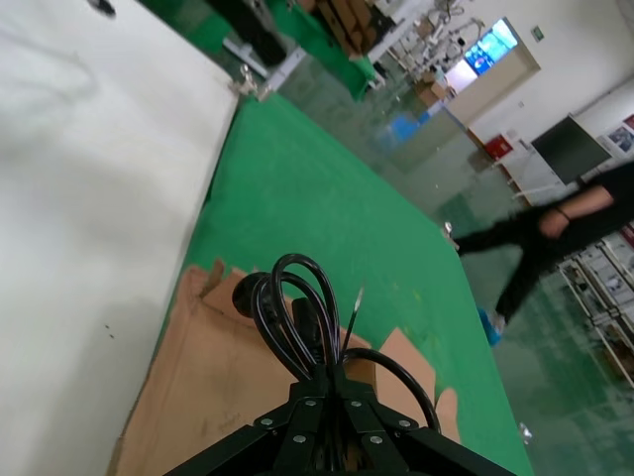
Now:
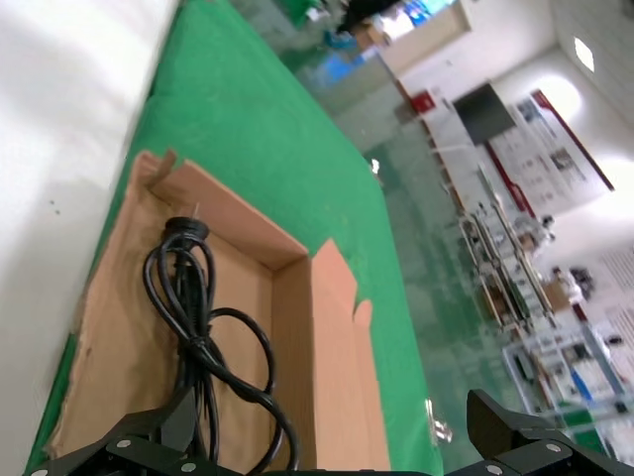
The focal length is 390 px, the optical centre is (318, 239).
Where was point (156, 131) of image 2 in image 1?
[209, 237]
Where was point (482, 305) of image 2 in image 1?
[606, 364]
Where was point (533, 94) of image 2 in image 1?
[626, 121]
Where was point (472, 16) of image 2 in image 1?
[537, 55]
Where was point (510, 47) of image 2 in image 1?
[589, 77]
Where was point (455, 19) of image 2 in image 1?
[520, 61]
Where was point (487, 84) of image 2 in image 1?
[569, 119]
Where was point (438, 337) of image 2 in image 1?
[553, 405]
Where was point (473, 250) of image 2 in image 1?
[582, 299]
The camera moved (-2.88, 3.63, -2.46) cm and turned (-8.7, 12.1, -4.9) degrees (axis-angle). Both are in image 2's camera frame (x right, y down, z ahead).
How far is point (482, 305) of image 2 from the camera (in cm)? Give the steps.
Match in image 1: (606, 364)
Lens distortion: small
Without the rotation = (606, 364) rotated by (8.7, -12.1, 4.9) degrees = (480, 308)
Shift in y = 308 - 305 = 3 px, too small to triangulate
Estimated depth ≈ 519.8 cm
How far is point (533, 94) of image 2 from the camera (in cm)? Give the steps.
Match in image 1: (626, 121)
Lens distortion: small
Without the rotation = (626, 121) rotated by (8.7, -12.1, 4.9) degrees = (531, 95)
Shift in x = 531 - 533 = -2 px, too small to triangulate
Estimated depth ≈ 677.6 cm
